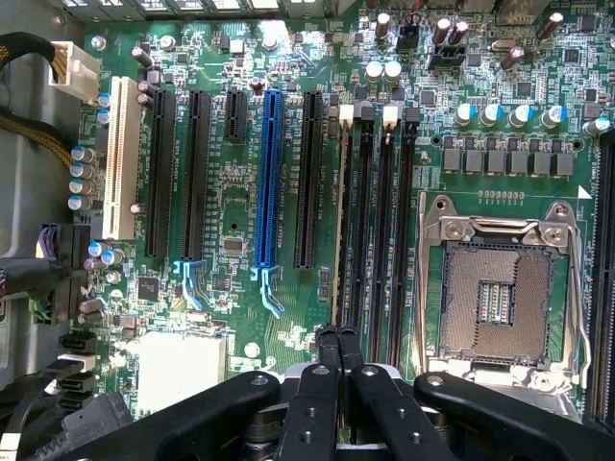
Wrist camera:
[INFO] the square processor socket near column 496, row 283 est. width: 0.049 meters
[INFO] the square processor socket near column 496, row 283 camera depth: 0.184 meters
